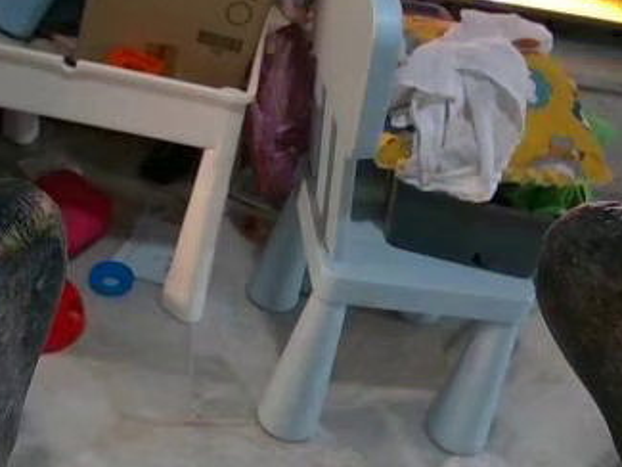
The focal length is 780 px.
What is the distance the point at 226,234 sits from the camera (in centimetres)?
141.4

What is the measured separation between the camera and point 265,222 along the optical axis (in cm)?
142.7

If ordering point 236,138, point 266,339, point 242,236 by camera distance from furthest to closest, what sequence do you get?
point 242,236 → point 266,339 → point 236,138

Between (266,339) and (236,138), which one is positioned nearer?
(236,138)

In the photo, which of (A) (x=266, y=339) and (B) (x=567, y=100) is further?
(A) (x=266, y=339)

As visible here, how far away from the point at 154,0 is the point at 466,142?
461 mm

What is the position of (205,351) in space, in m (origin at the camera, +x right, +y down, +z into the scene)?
(-0.160, 0.177, 1.199)

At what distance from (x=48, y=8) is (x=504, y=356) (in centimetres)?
82.4

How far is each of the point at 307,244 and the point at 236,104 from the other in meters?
0.210

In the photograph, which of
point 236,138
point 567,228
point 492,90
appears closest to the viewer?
point 567,228

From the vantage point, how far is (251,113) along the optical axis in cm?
120.1

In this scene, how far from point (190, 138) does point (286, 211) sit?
0.231 metres

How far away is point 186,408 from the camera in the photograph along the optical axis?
1.110m

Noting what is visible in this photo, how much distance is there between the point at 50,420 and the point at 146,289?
28.7 cm

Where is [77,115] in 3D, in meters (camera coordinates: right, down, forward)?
(-0.315, -0.158, 1.028)

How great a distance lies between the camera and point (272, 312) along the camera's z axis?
129.7 centimetres

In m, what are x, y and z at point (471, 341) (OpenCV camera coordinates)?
(0.216, 0.145, 1.098)

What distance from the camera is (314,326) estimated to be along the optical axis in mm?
1028

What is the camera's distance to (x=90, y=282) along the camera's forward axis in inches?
48.80

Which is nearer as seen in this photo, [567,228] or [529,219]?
[567,228]

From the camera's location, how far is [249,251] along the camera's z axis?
4.574 ft

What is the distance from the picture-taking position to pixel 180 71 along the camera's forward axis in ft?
3.612

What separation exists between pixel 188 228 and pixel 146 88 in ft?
0.791
